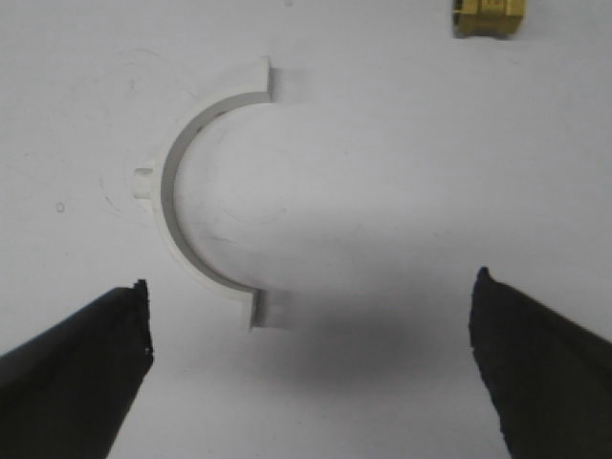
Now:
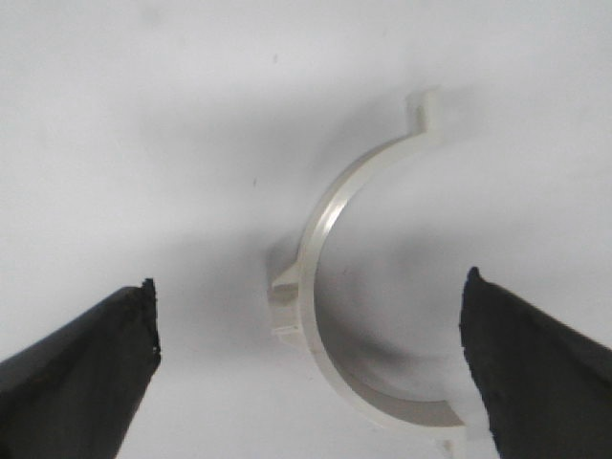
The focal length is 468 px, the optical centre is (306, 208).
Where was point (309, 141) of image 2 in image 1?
out of view
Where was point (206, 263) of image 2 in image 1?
out of view
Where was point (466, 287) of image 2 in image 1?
on the gripper
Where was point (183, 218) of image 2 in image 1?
out of view
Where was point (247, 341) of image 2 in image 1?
out of view
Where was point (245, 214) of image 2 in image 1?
out of view
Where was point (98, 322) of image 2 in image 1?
on the gripper
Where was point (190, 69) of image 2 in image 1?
out of view
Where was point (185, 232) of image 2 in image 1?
out of view
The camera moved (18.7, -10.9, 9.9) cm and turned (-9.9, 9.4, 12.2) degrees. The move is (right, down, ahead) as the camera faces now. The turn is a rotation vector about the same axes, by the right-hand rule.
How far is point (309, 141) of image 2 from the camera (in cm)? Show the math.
Same point in image 1: out of view, so can't triangulate
Depth ≈ 19.1 cm
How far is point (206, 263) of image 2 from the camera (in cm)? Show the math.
Same point in image 1: out of view, so can't triangulate
Depth ≈ 19.1 cm
